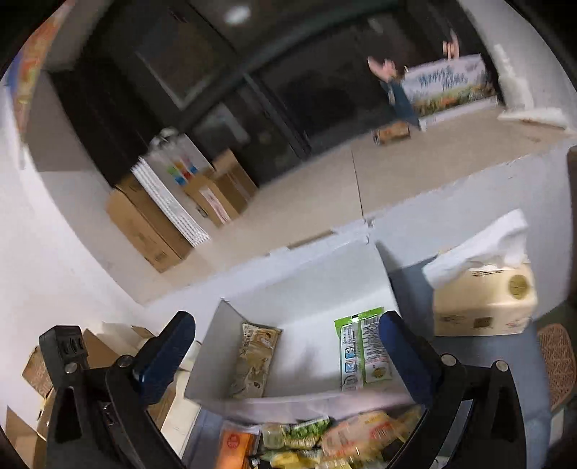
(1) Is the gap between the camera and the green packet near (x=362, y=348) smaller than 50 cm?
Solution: Yes.
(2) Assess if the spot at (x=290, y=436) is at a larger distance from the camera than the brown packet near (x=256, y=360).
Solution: No.
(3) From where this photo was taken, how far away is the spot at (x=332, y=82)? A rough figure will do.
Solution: Along the camera's viewing axis, the spot at (x=332, y=82) is 61 cm out.
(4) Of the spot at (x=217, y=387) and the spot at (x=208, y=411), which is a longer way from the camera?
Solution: Between the spot at (x=217, y=387) and the spot at (x=208, y=411), the object deeper in the scene is the spot at (x=208, y=411).
